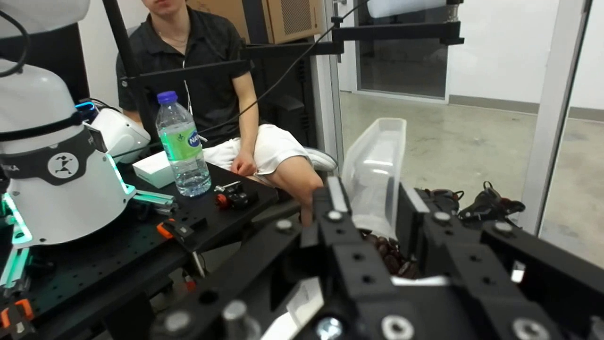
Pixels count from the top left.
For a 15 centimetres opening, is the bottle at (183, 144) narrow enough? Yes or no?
Yes.

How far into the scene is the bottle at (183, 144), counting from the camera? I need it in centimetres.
Maybe 67.0 centimetres.

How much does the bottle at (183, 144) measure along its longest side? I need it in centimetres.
Approximately 21.1 centimetres.

